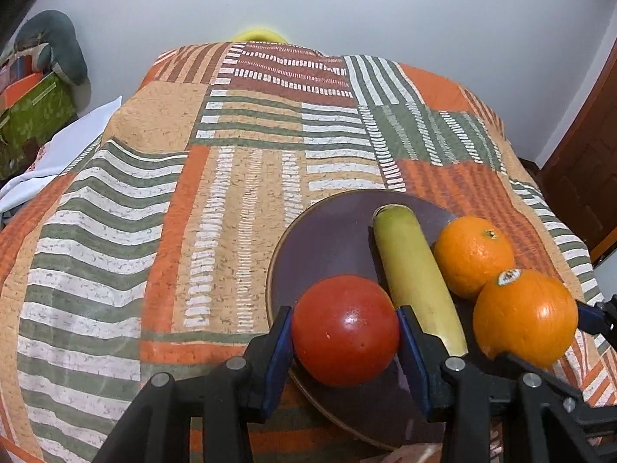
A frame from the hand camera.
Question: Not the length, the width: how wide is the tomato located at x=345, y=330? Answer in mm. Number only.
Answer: 42

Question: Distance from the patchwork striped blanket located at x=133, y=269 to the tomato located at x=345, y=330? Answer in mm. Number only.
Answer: 146

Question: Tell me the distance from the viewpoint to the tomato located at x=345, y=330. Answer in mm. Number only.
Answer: 94

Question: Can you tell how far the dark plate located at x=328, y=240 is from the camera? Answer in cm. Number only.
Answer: 17.4

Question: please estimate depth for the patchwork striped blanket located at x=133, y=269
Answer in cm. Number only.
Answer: 13.3

